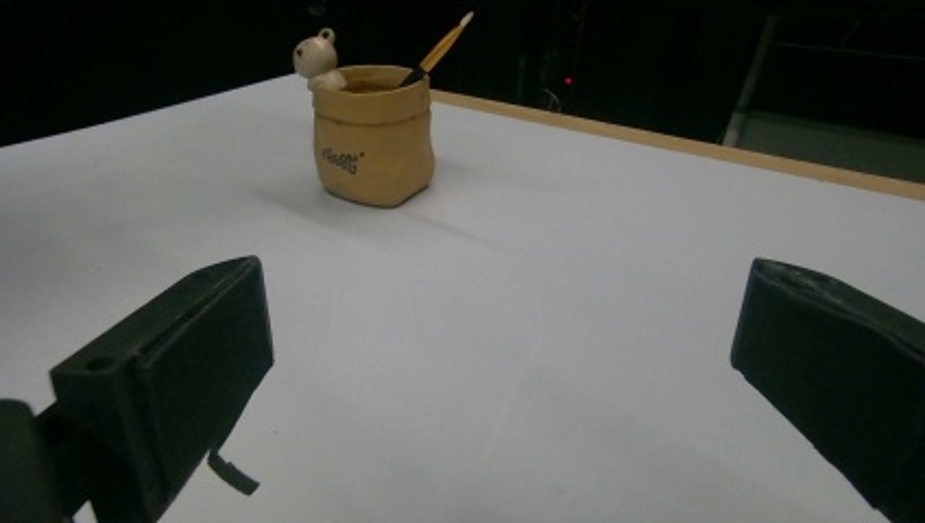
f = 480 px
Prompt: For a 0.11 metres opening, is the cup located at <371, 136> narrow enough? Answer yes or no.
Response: yes

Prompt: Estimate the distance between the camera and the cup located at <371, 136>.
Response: 0.293 metres

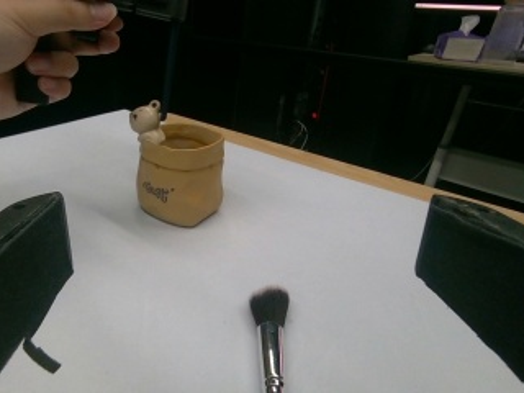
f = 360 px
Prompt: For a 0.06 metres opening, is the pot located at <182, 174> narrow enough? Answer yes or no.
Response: no

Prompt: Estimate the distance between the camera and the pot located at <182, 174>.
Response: 0.304 metres

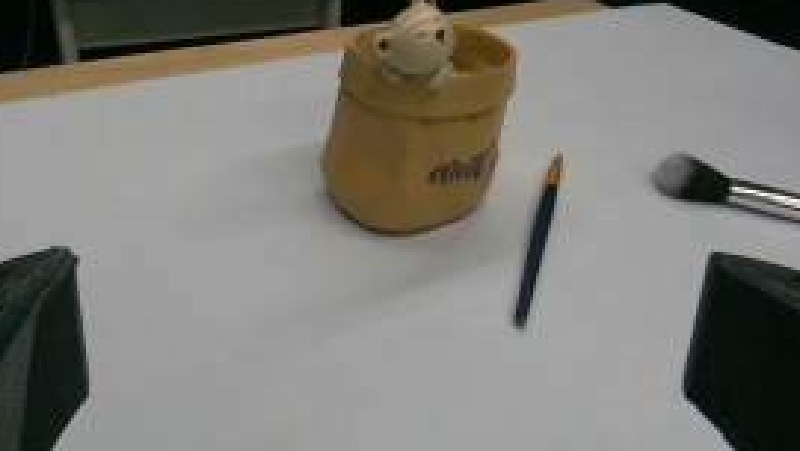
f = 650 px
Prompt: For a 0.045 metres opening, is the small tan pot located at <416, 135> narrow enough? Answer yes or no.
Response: no

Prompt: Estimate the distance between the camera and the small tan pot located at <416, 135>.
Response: 0.272 metres

